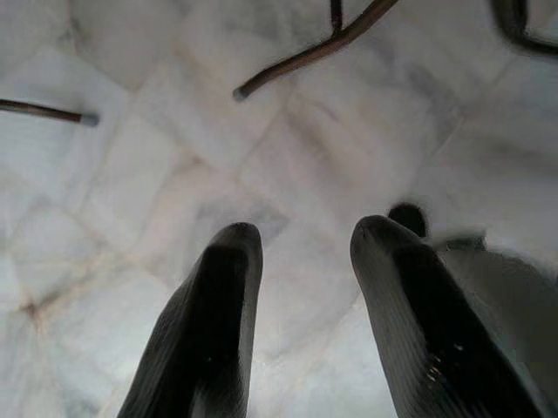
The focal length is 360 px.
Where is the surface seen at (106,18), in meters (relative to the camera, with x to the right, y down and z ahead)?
(-0.422, -0.458, 0.845)

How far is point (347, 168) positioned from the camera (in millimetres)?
660

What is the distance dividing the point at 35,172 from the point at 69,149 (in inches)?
4.10

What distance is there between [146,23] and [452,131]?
0.72 metres

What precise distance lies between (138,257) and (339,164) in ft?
1.48

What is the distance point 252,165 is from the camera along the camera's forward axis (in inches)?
27.19

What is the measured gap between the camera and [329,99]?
0.67 metres

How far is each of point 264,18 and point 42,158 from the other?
602 mm

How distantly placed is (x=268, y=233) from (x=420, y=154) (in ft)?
1.03

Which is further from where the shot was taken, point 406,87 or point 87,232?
point 87,232

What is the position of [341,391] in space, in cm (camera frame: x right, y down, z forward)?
(10.8, 33.6, 65.3)

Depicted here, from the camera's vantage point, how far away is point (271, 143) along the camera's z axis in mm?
685

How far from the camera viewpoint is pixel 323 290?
0.66m

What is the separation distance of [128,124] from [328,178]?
0.46 m

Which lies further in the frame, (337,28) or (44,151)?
(44,151)

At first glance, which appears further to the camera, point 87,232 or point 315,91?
point 87,232

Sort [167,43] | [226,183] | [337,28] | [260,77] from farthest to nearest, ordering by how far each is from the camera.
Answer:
[167,43] → [226,183] → [260,77] → [337,28]

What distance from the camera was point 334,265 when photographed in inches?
25.92

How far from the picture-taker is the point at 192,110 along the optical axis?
28.63 inches

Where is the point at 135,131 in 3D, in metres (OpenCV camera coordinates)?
(-0.318, -0.168, 0.765)

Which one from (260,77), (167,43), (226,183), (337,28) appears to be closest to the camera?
(337,28)

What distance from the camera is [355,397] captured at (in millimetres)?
649

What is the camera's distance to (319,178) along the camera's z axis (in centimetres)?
66.8
